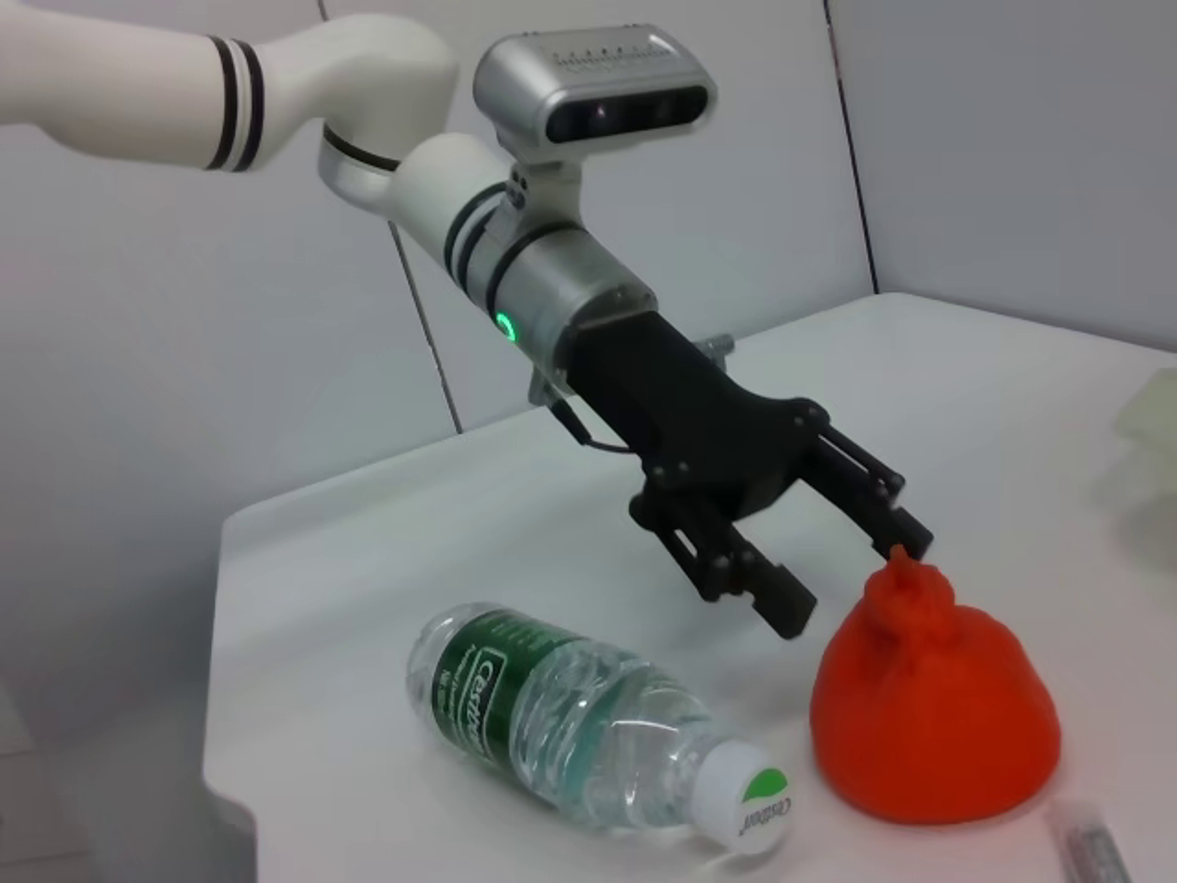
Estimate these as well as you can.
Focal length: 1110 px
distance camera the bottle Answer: around 0.393 m
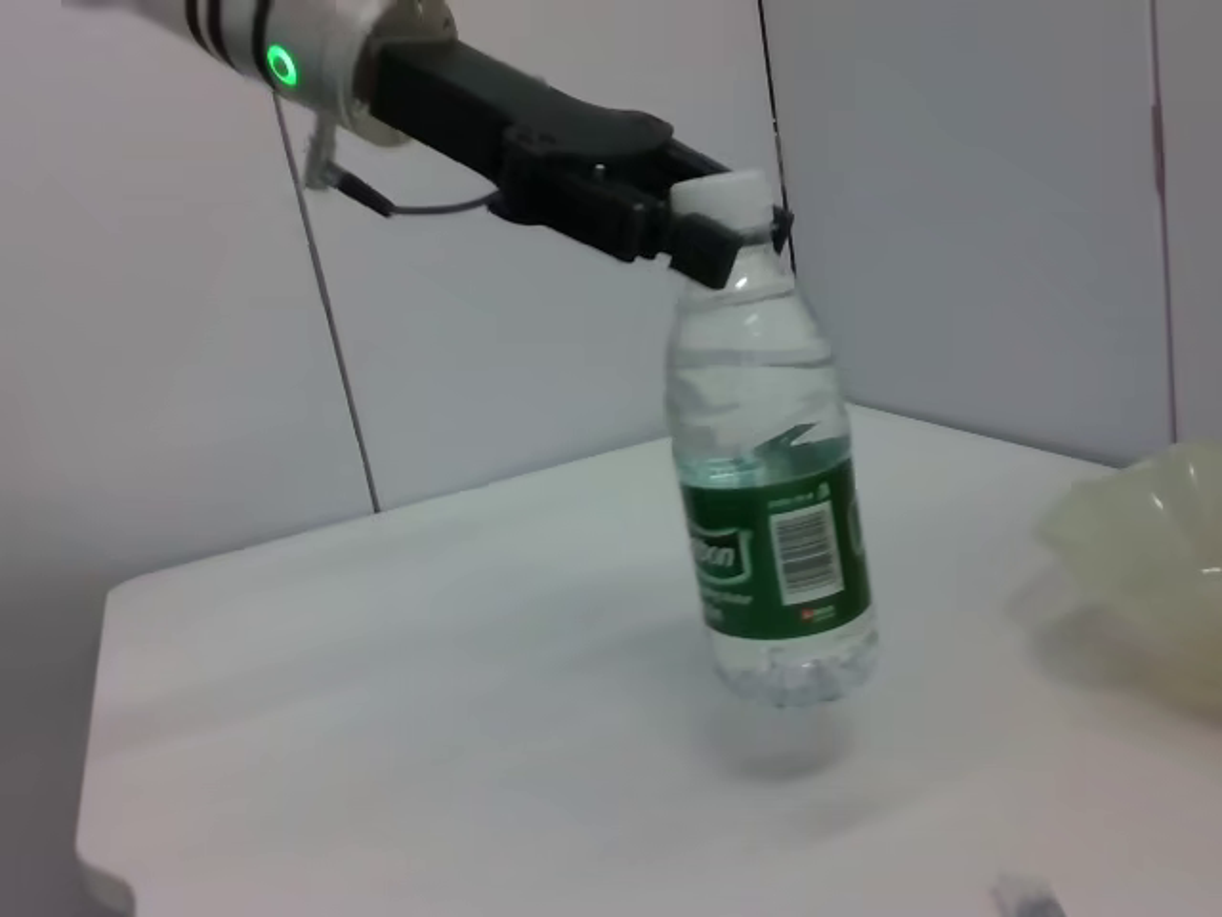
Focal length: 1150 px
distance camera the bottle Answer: around 0.384 m
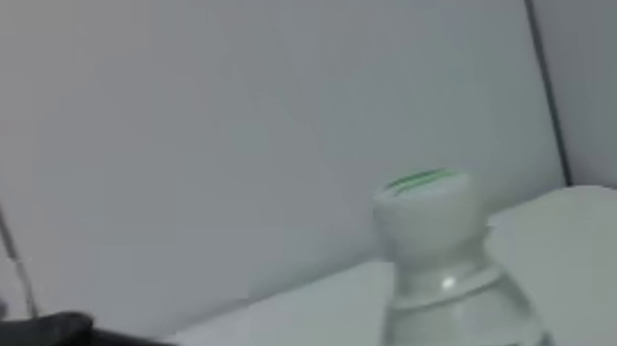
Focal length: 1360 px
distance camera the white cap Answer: around 0.394 m
